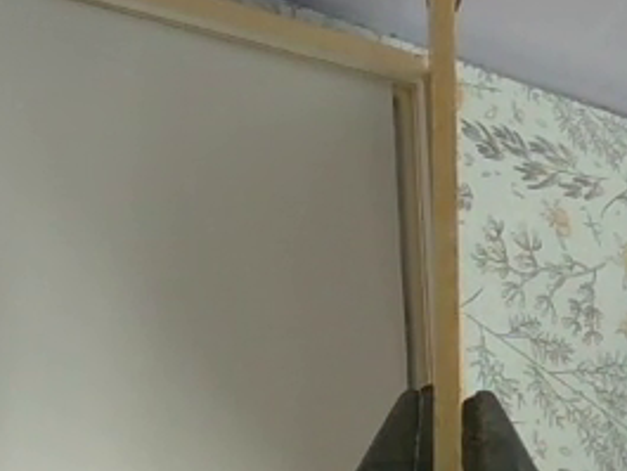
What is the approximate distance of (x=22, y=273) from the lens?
1.475 feet

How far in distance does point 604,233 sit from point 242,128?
9.54 inches

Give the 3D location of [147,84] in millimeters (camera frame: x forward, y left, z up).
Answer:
(506, 76, 71)

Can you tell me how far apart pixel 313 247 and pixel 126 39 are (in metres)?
0.133

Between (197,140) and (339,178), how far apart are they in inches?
3.06

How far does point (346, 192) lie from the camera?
54.0 cm

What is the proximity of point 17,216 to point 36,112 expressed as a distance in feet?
0.166

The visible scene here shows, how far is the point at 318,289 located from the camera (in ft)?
1.682

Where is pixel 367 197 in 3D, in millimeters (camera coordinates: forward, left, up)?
(545, -31, 20)

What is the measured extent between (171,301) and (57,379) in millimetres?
62

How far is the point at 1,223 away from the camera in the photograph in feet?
1.484

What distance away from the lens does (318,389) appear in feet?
1.624

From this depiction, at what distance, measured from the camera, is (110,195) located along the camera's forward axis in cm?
47.9

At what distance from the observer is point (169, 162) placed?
0.498 m

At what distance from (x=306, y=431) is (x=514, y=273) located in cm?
16.6

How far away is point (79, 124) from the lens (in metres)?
0.483

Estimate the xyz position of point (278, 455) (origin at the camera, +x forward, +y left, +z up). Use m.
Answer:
(0.475, 0.015, -0.102)

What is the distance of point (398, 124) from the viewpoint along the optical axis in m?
0.569
